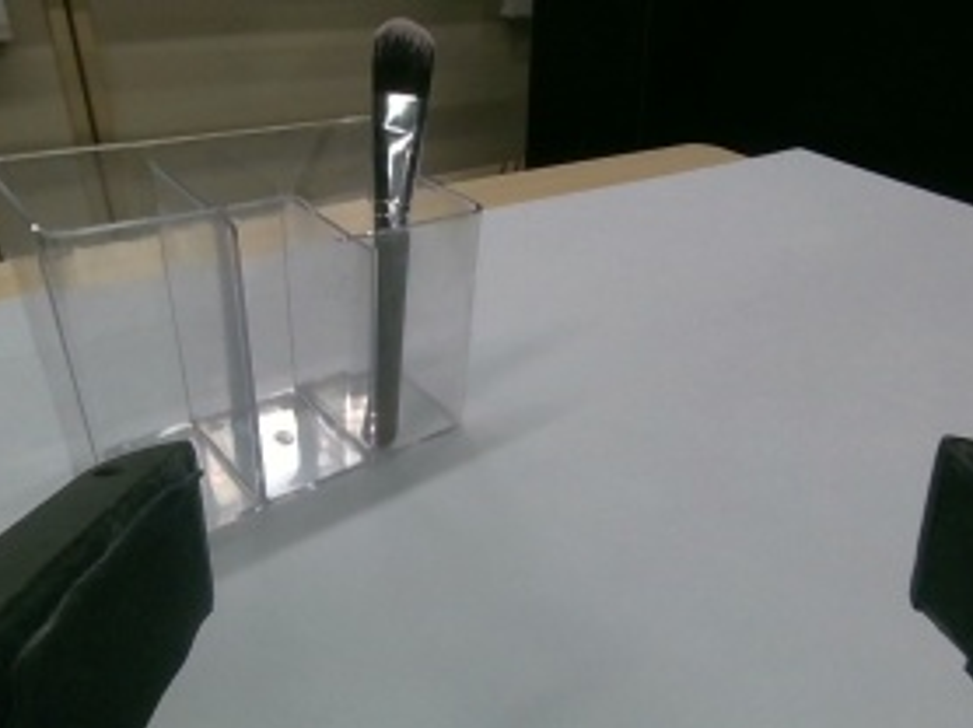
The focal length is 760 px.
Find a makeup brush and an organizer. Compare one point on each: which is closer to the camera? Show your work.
Makeup brush: at (404, 43), depth ≈ 24.9 cm
Organizer: at (190, 243), depth ≈ 18.4 cm
Comparison: 18.4 < 24.9
Closer: organizer
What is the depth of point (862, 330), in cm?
38.4
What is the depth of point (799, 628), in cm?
22.2
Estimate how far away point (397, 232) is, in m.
0.221
